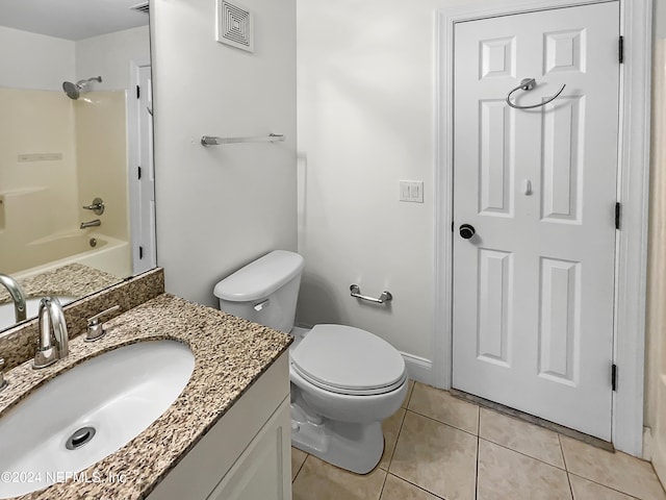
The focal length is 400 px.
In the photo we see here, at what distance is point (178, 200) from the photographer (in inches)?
58.8

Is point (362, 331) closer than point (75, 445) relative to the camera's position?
No

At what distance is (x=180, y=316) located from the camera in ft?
3.96

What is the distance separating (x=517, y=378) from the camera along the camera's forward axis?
1852mm

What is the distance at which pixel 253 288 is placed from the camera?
1591 mm

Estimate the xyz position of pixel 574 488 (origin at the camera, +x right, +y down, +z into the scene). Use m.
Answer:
(0.90, 0.89, 1.48)

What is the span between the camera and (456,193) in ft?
6.04

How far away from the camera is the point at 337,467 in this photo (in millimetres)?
1603

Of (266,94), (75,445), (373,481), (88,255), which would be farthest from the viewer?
(266,94)

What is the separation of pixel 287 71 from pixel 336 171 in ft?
1.87

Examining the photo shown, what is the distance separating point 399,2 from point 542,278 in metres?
1.41

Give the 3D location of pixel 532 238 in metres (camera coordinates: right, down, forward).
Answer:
(0.86, -0.05, 1.72)

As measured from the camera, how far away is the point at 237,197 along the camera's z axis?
70.8 inches

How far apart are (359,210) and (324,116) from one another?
535mm

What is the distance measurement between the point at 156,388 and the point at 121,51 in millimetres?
999

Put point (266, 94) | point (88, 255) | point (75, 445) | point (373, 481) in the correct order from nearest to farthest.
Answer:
point (75, 445), point (88, 255), point (373, 481), point (266, 94)

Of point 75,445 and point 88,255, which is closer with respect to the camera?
point 75,445

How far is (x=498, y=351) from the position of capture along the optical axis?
1.88 meters

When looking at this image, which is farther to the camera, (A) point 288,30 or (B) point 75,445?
(A) point 288,30

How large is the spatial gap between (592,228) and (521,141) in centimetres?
45

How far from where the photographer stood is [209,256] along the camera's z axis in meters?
1.67

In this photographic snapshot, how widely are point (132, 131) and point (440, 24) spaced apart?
135 centimetres

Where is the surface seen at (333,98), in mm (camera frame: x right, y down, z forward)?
(3, -786, 2064)
